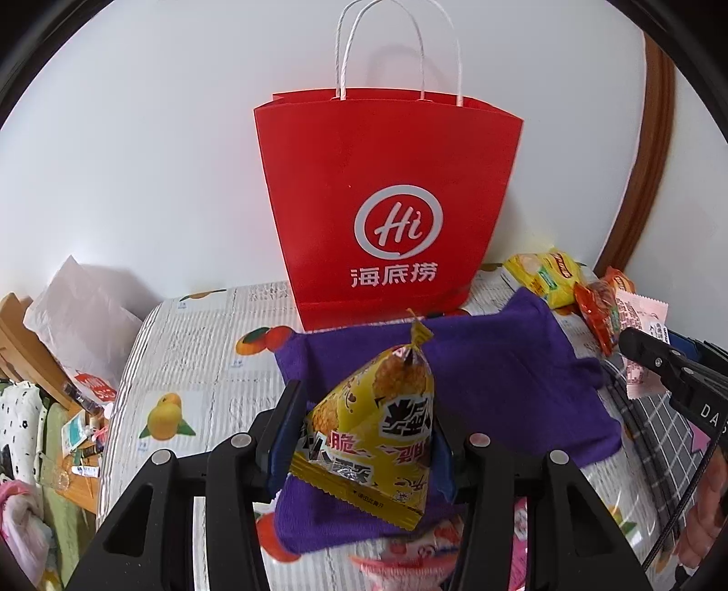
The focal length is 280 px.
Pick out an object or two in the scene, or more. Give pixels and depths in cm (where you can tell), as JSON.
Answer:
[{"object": "yellow pyramid-shaped snack packet", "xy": [378, 437], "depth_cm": 8.4}, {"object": "white wall", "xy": [137, 137]}, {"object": "purple cloth", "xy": [501, 364], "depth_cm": 30.7}, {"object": "red paper bag", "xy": [387, 200], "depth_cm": 22.7}, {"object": "fruit-printed cover", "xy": [191, 346], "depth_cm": 34.0}]

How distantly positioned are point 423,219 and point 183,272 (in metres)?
0.374

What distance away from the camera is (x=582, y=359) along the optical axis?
26.3 centimetres

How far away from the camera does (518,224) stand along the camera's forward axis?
41.1 cm

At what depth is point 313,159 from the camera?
0.190 m

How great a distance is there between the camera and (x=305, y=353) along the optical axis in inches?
11.52

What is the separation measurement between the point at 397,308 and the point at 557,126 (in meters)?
0.395

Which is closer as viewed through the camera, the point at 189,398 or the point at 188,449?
the point at 188,449

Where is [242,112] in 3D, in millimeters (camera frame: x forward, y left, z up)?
(242, 137, 238)

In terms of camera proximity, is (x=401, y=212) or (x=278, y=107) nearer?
(x=278, y=107)

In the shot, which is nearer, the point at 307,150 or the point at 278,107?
the point at 278,107

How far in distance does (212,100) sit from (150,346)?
35.3 cm

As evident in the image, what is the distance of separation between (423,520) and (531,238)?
1.598 feet

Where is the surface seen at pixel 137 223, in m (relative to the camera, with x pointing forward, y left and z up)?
(0.305, 0.335, 0.140)

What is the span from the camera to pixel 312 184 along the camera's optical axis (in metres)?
0.208

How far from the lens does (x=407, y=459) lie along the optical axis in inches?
3.38

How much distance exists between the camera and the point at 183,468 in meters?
0.063

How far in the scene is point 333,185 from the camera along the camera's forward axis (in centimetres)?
21.1
